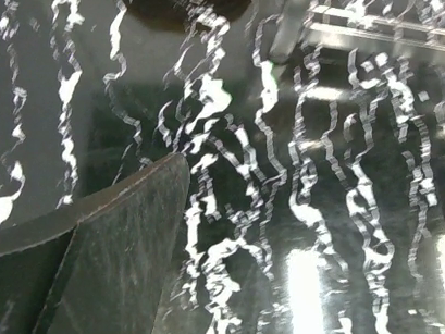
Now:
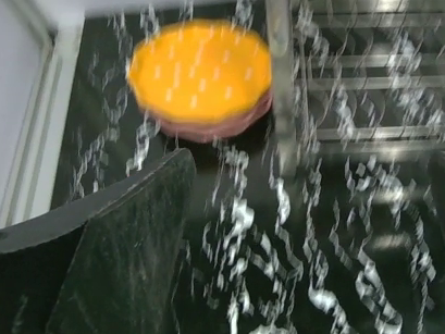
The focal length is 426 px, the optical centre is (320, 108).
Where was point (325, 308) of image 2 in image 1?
[309, 221]
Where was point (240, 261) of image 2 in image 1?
[208, 152]
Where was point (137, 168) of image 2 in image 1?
[70, 5]
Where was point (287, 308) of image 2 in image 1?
[263, 216]
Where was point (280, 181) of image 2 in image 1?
[268, 60]
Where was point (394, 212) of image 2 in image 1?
[400, 122]
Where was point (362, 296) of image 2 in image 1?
[353, 213]
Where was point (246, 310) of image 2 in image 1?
[210, 213]
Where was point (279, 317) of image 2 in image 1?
[251, 225]
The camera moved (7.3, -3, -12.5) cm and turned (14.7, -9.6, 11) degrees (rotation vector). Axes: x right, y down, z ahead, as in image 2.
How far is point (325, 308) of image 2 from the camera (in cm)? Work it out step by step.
Same point in image 1: (309, 221)
Lens distortion: small
With the camera's turn undone = (309, 221) rotated by (-14.7, 9.6, -11) degrees = (420, 345)
Shift in x = 420 − 325 = 95 px
Pixels from centre = 420 − 320 = 100 px
Depth = (focal length × move right − pixels from centre × move ahead) ÷ shift = (426 × 7.3 − 100 × (-12.5)) ÷ 95 = (3109.8 − (-1250)) ÷ 95 = 4359.8 ÷ 95 = 45.9 cm
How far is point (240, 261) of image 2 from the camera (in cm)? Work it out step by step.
Same point in image 1: (208, 152)
Lens distortion: small
With the camera's turn undone = (208, 152) rotated by (-14.7, 9.6, -11) degrees = (298, 280)
Shift in x = 298 − 240 = 58 px
Pixels from centre = 298 − 320 = -22 px
Depth = (focal length × move right − pixels from centre × move ahead) ÷ shift = (426 × 7.3 − (-22) × (-12.5)) ÷ 58 = (3109.8 − 275) ÷ 58 = 2834.8 ÷ 58 = 48.9 cm
